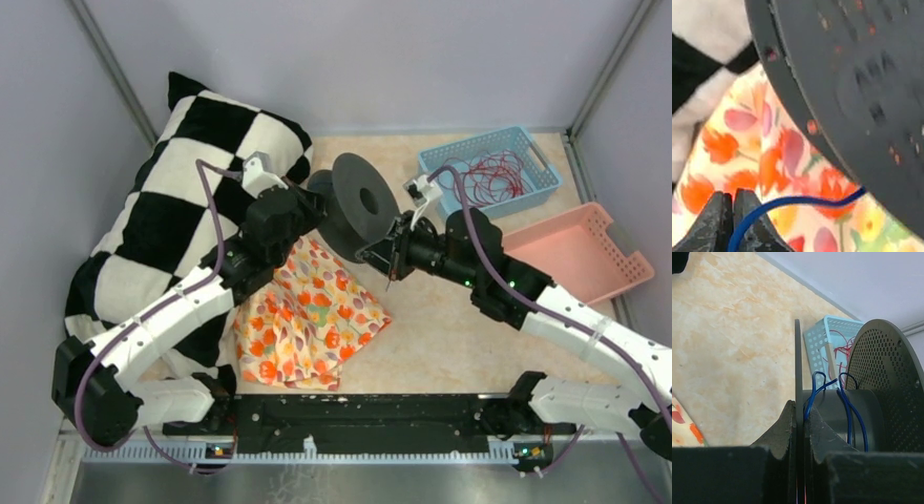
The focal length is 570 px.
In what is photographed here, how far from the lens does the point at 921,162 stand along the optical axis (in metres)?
0.142

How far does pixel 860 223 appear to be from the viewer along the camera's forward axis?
0.421m

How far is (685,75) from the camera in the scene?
475 millimetres

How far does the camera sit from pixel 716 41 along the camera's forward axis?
1.503 feet

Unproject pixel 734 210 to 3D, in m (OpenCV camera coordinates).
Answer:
(-0.014, 0.019, 0.125)

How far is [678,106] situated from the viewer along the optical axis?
0.493 meters

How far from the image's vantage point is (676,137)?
51.1 centimetres

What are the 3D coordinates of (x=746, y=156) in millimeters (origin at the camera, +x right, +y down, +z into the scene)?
(-42, 24, 448)

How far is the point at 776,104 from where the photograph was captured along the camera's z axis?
39.8 centimetres

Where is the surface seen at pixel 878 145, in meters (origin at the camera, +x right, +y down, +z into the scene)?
(0.019, 0.005, 0.139)

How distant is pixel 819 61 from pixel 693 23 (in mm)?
329

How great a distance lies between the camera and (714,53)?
0.466 m

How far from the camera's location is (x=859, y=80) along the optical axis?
13.5 cm
